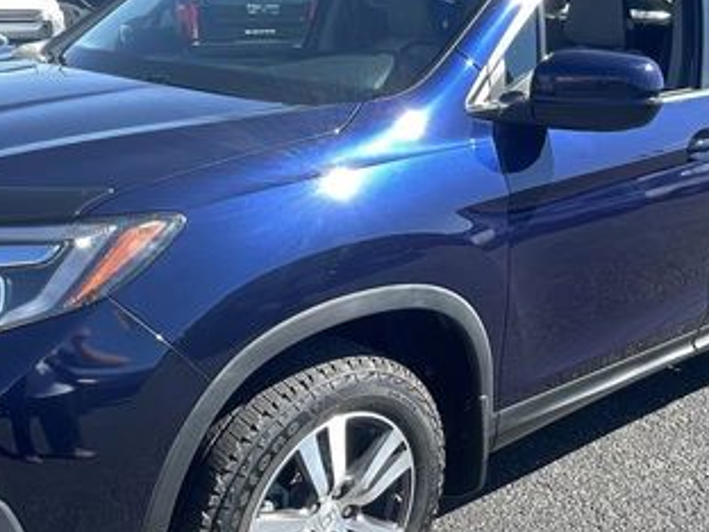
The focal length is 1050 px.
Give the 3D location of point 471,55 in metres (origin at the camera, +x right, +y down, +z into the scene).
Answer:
(0.29, -0.52, 2.65)

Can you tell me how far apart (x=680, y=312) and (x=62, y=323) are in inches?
85.5

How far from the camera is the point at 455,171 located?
2496 millimetres

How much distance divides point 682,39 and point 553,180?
3.21ft

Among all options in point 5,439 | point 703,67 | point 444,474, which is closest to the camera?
point 5,439

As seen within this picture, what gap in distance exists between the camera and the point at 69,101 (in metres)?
2.63

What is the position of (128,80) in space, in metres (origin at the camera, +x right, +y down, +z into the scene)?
(-0.62, -0.51, 2.89)

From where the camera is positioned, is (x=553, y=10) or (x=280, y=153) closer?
(x=280, y=153)

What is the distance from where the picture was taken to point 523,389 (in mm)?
2852

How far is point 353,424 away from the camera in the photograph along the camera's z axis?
2.42 metres

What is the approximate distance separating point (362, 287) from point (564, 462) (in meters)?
1.65

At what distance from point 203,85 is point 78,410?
1141 mm

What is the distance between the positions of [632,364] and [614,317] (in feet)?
0.88

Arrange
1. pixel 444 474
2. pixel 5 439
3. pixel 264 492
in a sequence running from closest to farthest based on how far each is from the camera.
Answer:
pixel 5 439, pixel 264 492, pixel 444 474

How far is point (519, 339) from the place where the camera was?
9.05ft

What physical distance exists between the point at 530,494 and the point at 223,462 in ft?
5.12

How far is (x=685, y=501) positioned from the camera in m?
3.43

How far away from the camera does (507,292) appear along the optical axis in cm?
266

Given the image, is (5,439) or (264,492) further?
(264,492)

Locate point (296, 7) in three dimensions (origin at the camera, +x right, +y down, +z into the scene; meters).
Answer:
(-0.18, -0.80, 3.29)

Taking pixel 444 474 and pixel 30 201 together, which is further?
pixel 444 474

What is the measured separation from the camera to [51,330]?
6.22 feet

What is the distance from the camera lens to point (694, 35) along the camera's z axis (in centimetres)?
337
